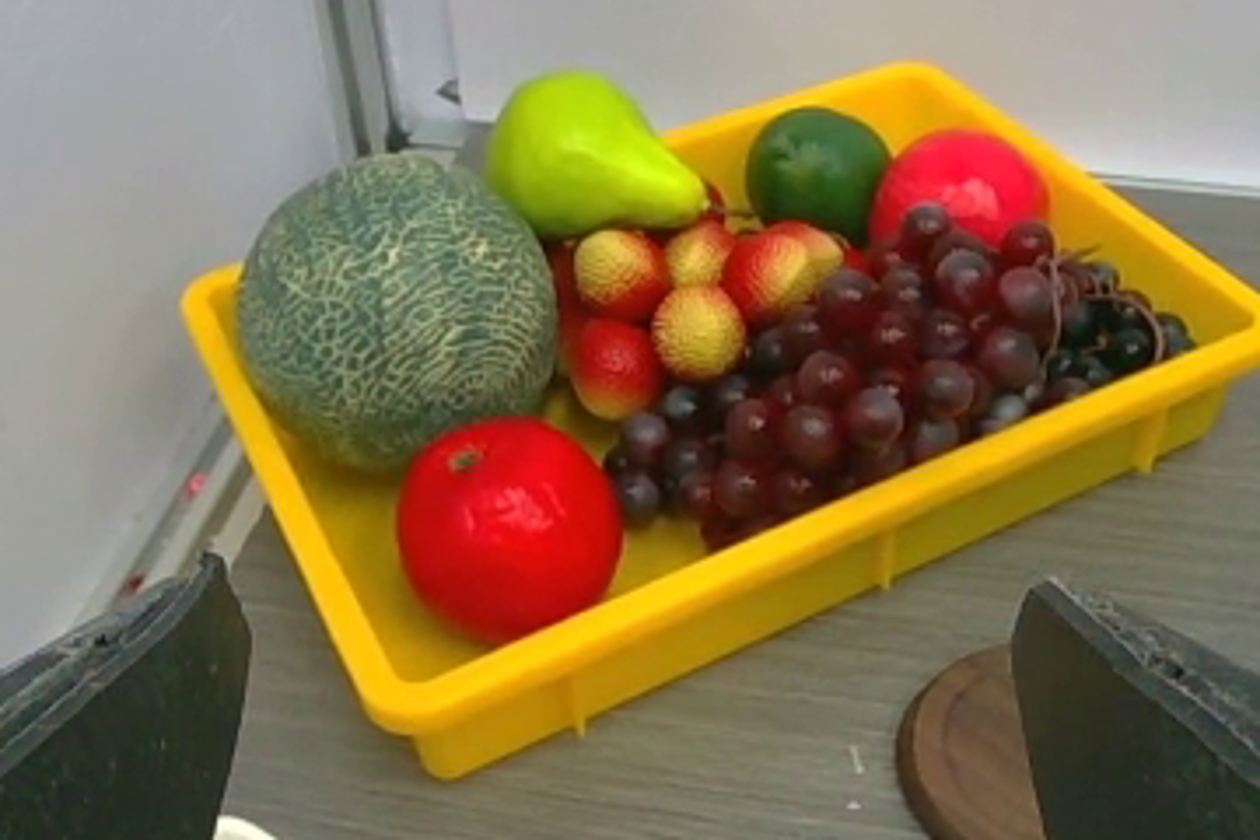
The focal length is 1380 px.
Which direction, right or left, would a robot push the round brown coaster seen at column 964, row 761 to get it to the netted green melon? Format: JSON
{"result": "left"}
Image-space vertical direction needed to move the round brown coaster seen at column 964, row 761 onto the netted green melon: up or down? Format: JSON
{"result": "up"}
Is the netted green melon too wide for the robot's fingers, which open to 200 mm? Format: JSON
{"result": false}
